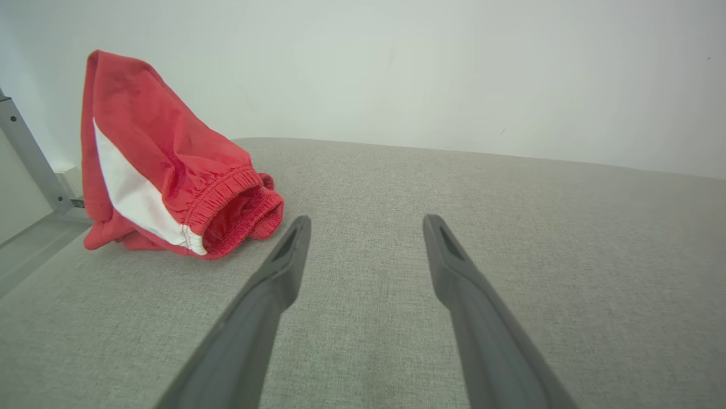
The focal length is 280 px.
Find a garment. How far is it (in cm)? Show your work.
Pixel: (159, 165)
Endpoints: (81, 149), (251, 163)
Apparent size = sqrt((251 - 81)^2 + (163 - 149)^2) = 171 px
Real size: about 13.8 cm
Distance = focal length * real size / apparent size = 280 * 13.8 / 171 = 22.6 cm
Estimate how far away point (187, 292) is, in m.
0.214
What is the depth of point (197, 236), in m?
0.196
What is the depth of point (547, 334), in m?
0.194
